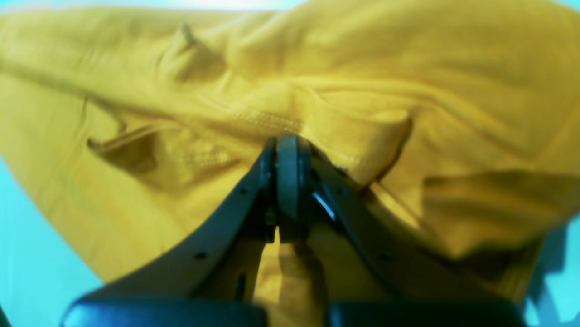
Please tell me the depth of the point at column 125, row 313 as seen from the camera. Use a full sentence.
The range from the camera to the point at column 125, row 313 is 1.4 inches.

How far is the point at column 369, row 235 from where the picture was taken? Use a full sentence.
In camera coordinates, the point at column 369, row 235 has a depth of 2.5 inches.

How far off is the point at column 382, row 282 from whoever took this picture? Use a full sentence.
Seen from the camera, the point at column 382, row 282 lies at a depth of 2.0 inches.

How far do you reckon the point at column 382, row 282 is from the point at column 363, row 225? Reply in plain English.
Straight-line distance, the point at column 382, row 282 to the point at column 363, row 225: 0.7 inches.

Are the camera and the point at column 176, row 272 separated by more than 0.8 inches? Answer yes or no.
Yes

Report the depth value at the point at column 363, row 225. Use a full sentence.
From the viewpoint of this photo, the point at column 363, row 225 is 2.7 inches away.

